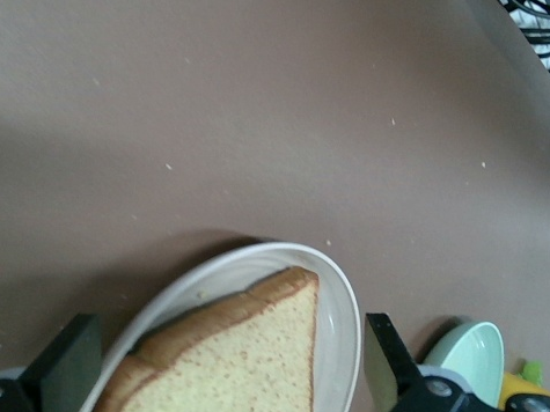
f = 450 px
What's the approach distance from the fingertips to the bread slice?
[1] 14 cm
[2] 30 cm
[3] 3 cm
[4] 6 cm
-> [4] 6 cm
Relative to the gripper's current aim, how far over and up or down is the bread slice?
[1] 1 cm left and 5 cm down
[2] 1 cm left and 5 cm up
-> [1] 1 cm left and 5 cm down
